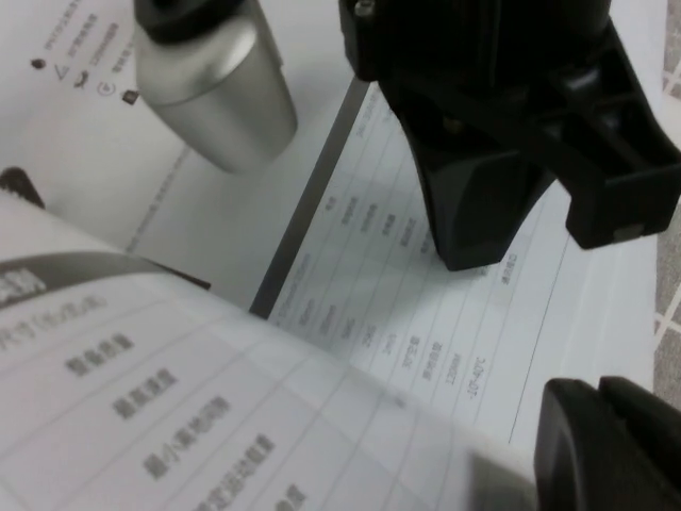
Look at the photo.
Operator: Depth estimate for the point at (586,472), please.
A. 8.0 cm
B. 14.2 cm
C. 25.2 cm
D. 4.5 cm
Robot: A
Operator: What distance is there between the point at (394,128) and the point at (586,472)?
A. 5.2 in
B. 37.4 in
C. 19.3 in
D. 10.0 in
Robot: D
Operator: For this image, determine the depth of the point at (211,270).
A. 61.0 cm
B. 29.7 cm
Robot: B
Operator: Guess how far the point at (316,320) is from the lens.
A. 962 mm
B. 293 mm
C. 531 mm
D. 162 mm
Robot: B
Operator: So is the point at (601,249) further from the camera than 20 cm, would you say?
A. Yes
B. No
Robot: A
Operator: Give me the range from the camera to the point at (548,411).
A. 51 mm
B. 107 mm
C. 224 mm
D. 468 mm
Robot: B
